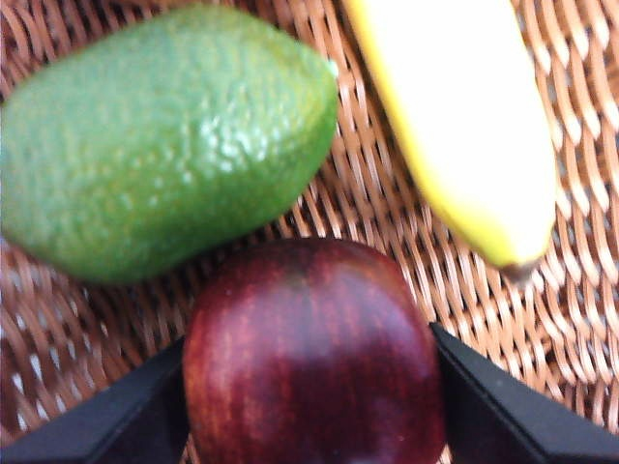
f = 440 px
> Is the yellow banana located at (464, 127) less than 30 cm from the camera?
Yes
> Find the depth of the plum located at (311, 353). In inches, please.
3.3 in
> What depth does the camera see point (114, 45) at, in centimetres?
8.8 cm
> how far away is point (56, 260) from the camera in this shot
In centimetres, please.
9.3 cm
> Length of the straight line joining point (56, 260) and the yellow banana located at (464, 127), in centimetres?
9.7 cm
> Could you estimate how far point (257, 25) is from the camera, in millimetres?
99 mm
